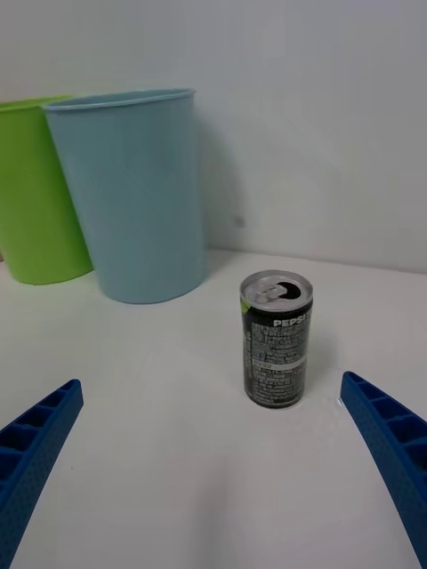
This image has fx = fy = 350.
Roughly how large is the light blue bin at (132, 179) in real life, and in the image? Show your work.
Real span: about 26.5 cm
Edges: (118, 93), (132, 302)
Apparent span = sqrt((132 - 118)^2 + (302 - 93)^2) = 209 px
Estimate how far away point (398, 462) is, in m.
0.092
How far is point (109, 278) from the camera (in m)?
0.436
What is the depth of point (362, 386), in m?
0.125
